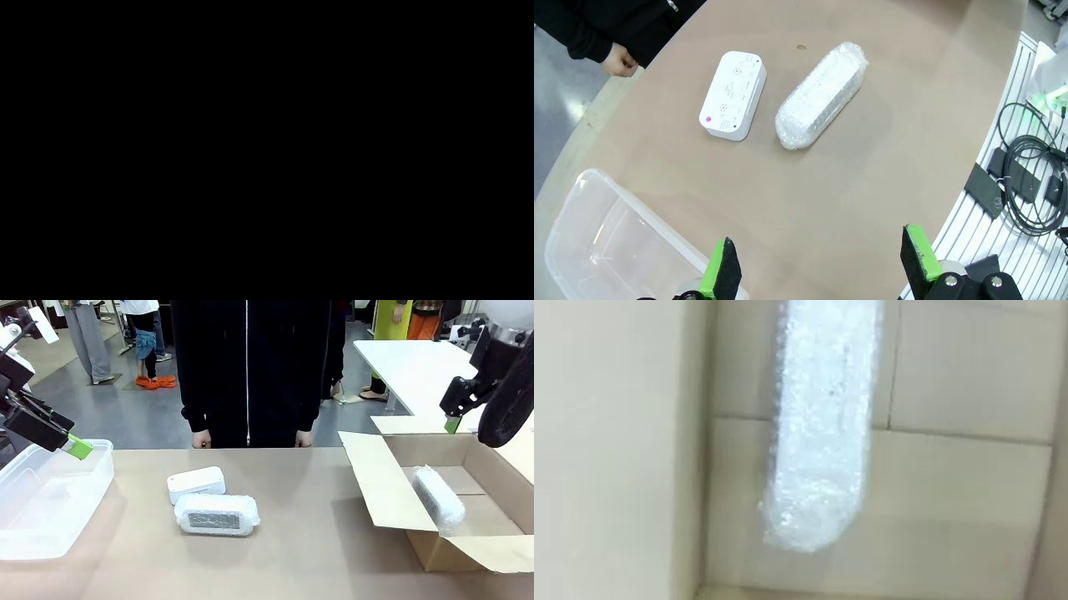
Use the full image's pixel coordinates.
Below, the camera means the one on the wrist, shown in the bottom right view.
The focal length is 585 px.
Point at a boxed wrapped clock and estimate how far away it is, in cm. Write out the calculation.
Location: (820, 392)
Endpoints: (776, 388), (871, 397)
Size in pixels = √((871 - 776)² + (397 - 388)²) = 95 px
True size ≈ 5.2 cm
Distance from the camera = focal length · true size / size in pixels = 585 · 5.2 / 95 = 32.0 cm
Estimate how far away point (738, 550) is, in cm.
41.3
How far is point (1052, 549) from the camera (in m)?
0.378
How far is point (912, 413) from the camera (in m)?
0.389
